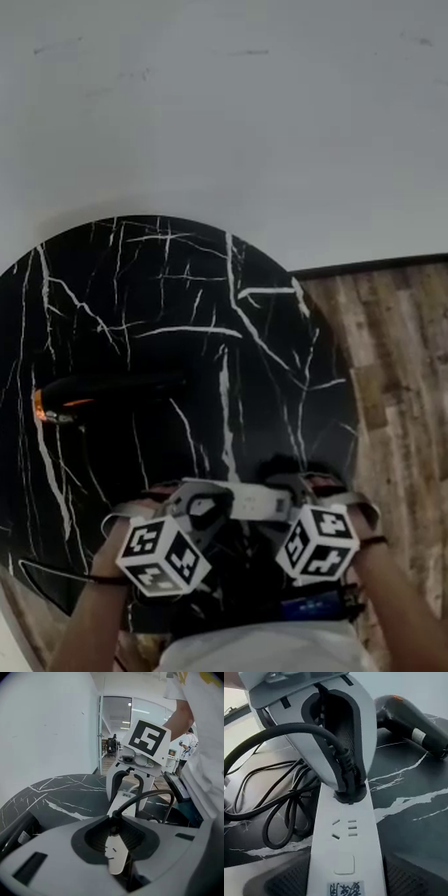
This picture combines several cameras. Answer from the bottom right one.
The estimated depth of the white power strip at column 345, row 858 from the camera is 7.8 cm.
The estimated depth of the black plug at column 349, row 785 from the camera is 10.2 cm.
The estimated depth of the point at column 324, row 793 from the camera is 10.6 cm.
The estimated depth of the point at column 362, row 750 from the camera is 10.0 cm.
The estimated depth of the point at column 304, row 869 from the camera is 7.3 cm.
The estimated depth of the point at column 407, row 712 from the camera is 20.3 cm.
